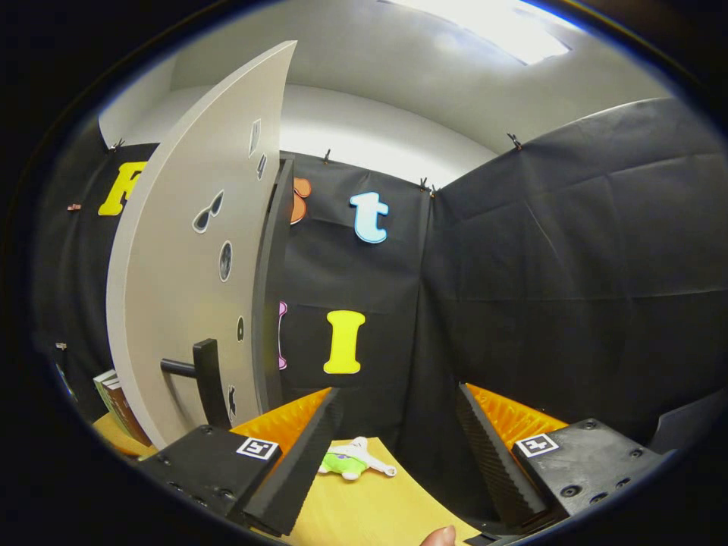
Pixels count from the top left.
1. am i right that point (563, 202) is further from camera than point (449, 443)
Nope.
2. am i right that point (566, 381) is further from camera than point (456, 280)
Nope.
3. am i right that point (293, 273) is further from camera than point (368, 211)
Nope.
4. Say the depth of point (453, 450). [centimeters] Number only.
79.9
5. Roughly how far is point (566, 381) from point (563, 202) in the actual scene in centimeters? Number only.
61.1
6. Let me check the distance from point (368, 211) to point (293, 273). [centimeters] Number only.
48.8
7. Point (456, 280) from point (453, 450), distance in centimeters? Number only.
94.6
